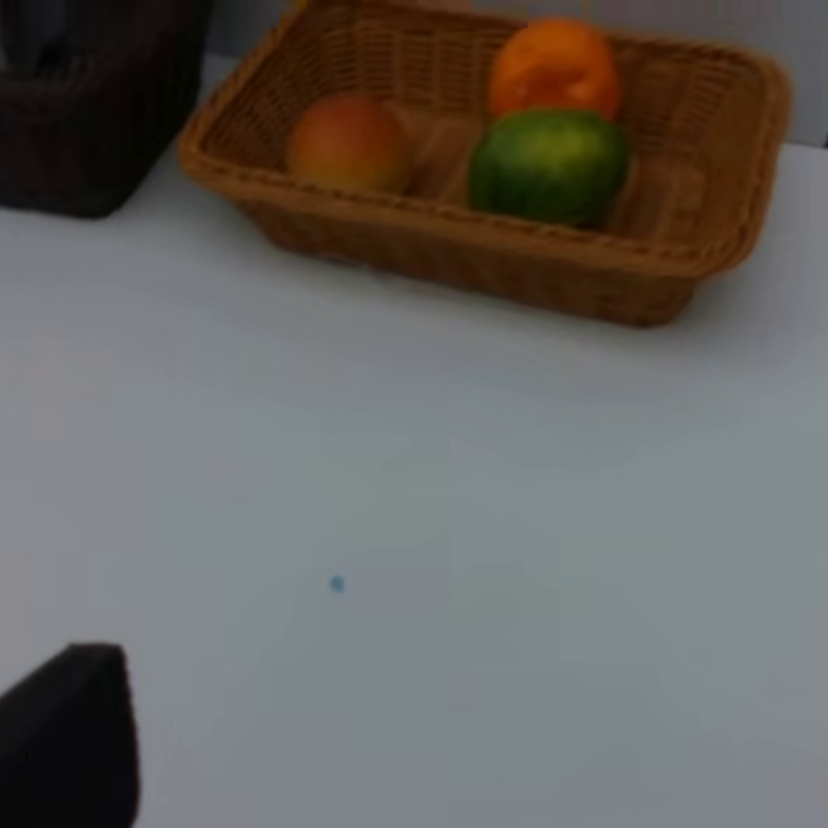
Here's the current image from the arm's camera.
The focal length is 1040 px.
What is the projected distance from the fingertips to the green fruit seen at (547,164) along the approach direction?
43.1 centimeters
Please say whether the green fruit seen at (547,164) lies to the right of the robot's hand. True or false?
True
